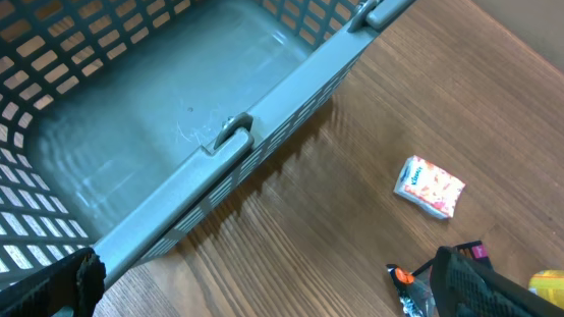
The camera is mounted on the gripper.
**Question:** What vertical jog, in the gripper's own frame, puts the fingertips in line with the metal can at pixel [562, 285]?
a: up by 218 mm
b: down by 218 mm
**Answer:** b

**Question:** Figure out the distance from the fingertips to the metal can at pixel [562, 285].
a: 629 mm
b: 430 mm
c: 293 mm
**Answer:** b

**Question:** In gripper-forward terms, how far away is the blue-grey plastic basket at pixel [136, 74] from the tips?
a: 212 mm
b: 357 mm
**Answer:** b

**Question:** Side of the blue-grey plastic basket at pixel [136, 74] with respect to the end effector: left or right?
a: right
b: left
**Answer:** b

